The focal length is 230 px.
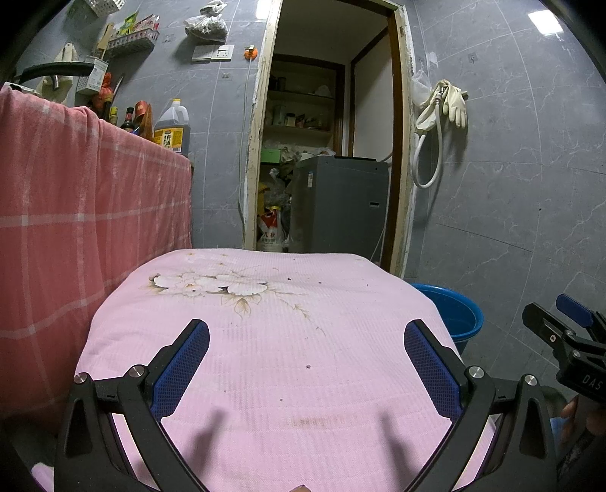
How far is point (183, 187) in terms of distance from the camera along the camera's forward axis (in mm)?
618

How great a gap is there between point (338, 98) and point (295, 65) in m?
0.572

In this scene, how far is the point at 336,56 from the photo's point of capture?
1.660 meters

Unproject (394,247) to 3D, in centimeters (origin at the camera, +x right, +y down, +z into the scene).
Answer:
(44.7, -3.9, 108.9)

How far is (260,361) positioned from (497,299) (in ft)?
2.857

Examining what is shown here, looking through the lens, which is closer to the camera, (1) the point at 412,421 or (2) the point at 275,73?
(1) the point at 412,421

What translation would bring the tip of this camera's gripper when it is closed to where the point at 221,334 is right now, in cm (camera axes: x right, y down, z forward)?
(-7.7, 3.9, 6.6)

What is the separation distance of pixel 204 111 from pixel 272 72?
1633 millimetres

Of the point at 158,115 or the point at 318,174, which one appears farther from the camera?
the point at 318,174

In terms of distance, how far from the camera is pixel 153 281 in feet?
0.904

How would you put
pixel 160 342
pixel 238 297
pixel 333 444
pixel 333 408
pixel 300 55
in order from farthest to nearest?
pixel 300 55, pixel 238 297, pixel 160 342, pixel 333 408, pixel 333 444

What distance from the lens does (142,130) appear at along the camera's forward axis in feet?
1.763

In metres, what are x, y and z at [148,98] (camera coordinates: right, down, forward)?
(-0.627, -0.631, 0.611)

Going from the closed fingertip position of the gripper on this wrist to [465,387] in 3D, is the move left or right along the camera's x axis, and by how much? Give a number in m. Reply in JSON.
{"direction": "right", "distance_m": 0.055}

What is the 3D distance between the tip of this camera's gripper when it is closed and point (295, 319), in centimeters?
10.0

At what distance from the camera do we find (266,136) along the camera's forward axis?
1912 millimetres

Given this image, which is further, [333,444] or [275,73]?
[275,73]

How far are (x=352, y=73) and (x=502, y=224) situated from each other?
6.694 feet

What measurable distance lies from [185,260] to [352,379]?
13.63 inches

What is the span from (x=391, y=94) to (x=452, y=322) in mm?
1483

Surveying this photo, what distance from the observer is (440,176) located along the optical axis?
0.912 m

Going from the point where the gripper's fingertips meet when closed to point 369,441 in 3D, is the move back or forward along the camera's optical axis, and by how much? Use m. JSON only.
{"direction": "back", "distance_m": 0.029}

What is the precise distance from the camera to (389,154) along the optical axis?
53.83 inches

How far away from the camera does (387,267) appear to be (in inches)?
45.31

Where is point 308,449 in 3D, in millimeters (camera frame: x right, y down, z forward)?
(2, 112, 99)

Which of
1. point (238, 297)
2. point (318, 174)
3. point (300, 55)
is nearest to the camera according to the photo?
point (238, 297)

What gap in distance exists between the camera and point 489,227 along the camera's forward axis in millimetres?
669
